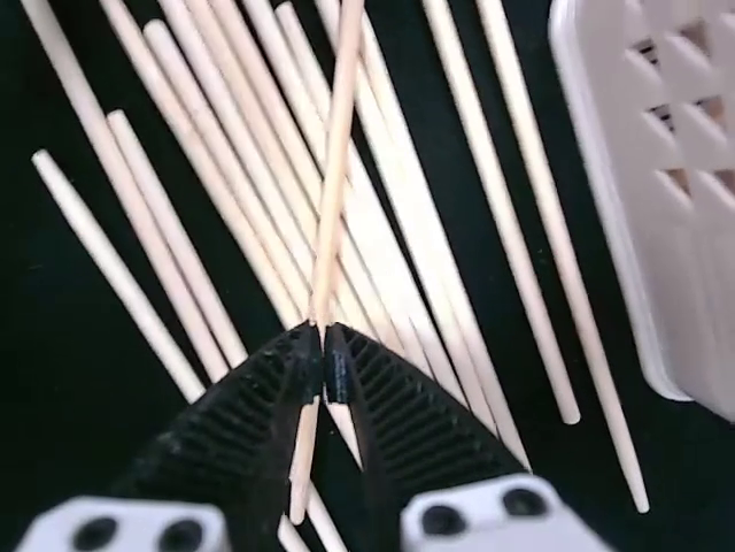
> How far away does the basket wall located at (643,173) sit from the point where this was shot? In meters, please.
Looks like 0.138 m.
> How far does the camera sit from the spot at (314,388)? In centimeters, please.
Roughly 12.4 cm from the viewpoint.
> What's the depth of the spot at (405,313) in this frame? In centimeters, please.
The depth is 16.2 cm.
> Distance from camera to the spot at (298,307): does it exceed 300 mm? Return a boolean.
False
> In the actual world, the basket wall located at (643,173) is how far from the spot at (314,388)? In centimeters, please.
Roughly 10.2 cm in a straight line.
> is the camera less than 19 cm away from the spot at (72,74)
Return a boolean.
True
